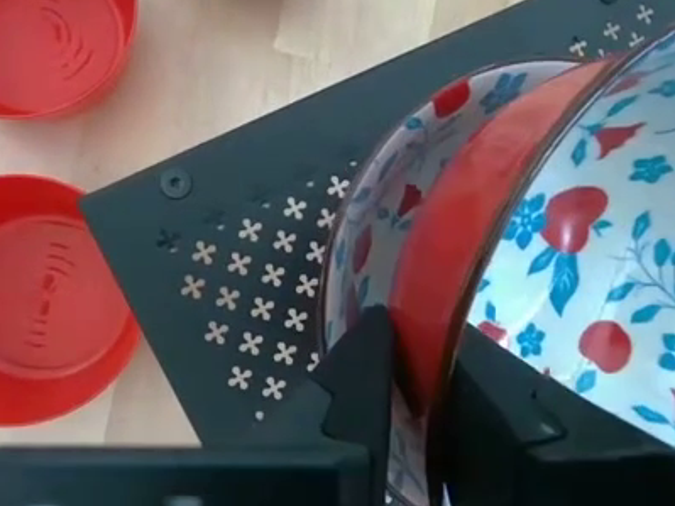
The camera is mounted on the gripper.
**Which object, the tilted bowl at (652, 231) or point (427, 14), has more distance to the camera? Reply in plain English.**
Of the two, the tilted bowl at (652, 231) and point (427, 14), the farther is point (427, 14).

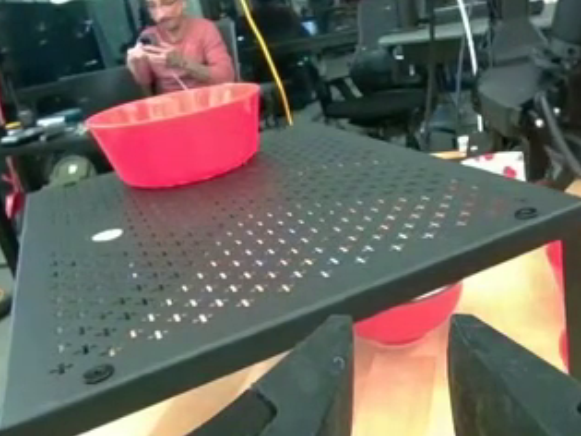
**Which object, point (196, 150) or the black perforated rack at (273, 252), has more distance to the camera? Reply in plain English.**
Of the two, point (196, 150) and the black perforated rack at (273, 252), the farther is point (196, 150).

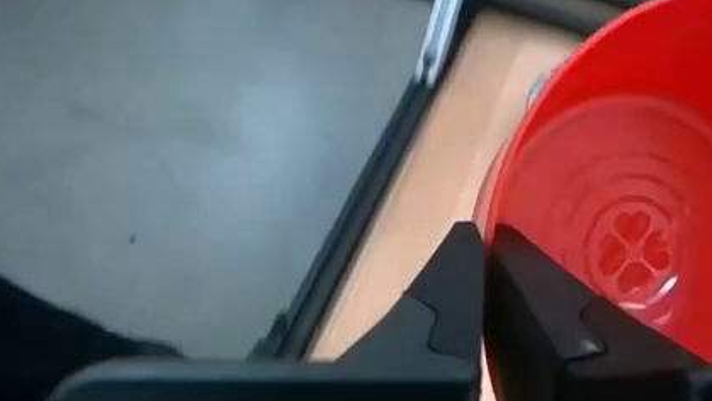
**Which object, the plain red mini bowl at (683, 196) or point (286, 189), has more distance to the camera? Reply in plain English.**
Of the two, the plain red mini bowl at (683, 196) and point (286, 189), the farther is point (286, 189).

